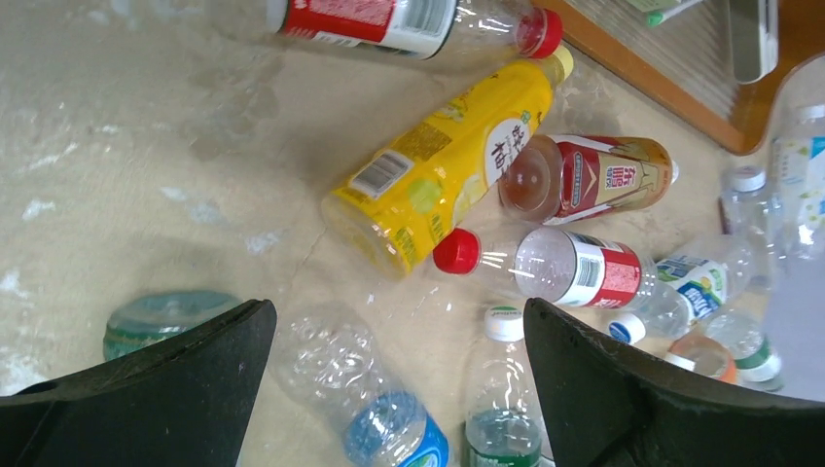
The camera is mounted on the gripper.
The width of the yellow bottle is 5.7 centimetres.
